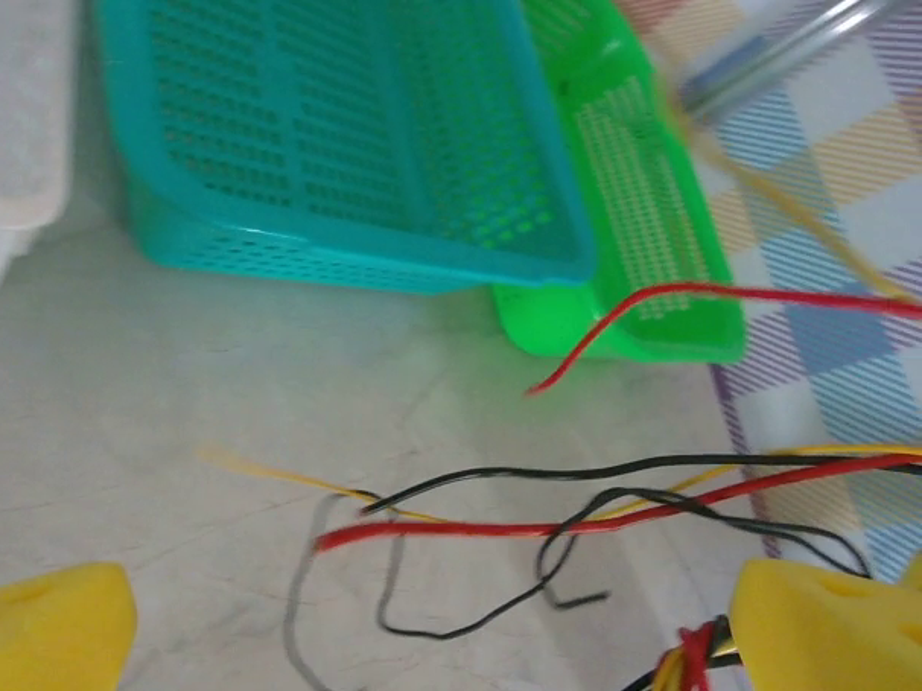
| forward fingertip travel left to the teal basket at [355, 143] (cm) | 35.8 |
| the white basket at [11, 46] side relative to gripper (left/right) | left |
| Image-frame vertical shift to point the fingers at the teal basket at [355, 143] | up |
